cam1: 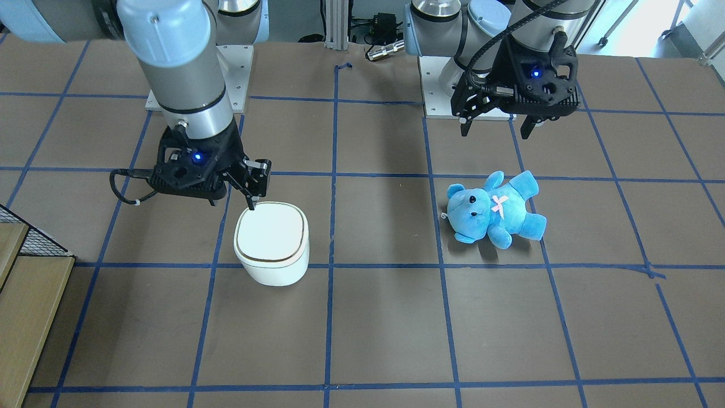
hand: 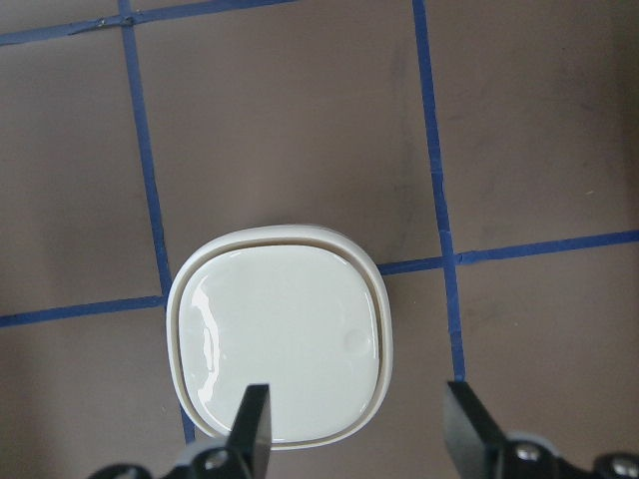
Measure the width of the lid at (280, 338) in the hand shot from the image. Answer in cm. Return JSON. {"estimate_cm": 13.1}
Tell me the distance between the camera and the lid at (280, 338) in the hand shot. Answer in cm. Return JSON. {"estimate_cm": 26.6}
